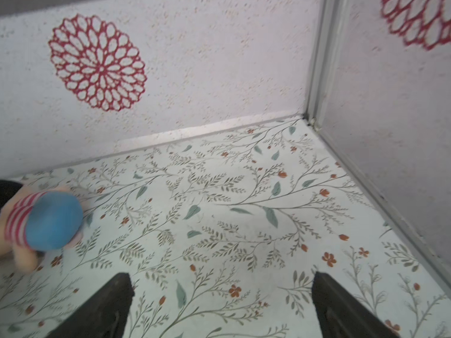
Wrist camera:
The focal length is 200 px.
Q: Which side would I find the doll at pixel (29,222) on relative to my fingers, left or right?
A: That's left.
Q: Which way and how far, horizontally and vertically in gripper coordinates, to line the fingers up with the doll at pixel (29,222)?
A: You'd move 274 millimeters left and 99 millimeters down.
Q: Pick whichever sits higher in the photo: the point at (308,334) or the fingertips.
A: In the photo, the fingertips appear higher than the point at (308,334).
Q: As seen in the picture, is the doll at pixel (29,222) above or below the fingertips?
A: In the picture, the doll at pixel (29,222) is above the fingertips.
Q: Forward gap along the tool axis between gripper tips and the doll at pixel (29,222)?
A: Approximately 158 millimeters.
